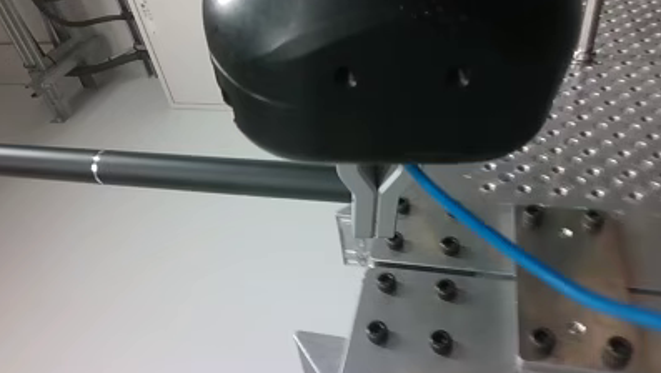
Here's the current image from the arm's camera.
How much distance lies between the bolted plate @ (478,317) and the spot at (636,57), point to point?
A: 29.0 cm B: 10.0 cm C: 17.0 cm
A: 29.0 cm
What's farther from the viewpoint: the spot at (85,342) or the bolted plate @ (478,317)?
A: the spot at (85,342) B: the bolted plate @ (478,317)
A: the spot at (85,342)
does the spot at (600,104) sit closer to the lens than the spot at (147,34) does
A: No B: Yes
B: Yes
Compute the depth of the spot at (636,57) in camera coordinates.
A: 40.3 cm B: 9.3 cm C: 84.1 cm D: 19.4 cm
A: 40.3 cm
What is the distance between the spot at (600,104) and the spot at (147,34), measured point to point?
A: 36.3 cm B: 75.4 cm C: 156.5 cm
C: 156.5 cm
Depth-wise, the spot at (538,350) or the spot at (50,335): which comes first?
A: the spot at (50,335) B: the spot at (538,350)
B: the spot at (538,350)
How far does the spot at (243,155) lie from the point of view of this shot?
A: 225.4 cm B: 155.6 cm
B: 155.6 cm
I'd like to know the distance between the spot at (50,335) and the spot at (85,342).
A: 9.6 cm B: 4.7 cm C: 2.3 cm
A: 9.6 cm
